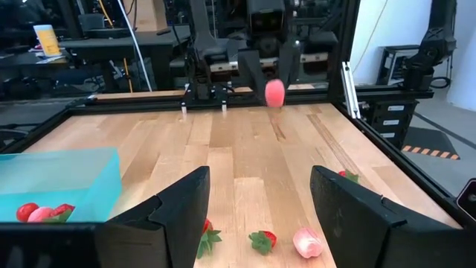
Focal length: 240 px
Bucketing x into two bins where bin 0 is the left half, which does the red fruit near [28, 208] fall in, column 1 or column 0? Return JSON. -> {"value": "column 0"}
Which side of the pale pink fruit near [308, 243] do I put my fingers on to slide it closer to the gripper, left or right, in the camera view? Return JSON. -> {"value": "right"}
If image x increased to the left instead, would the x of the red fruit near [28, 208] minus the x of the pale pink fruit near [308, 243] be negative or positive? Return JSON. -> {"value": "positive"}
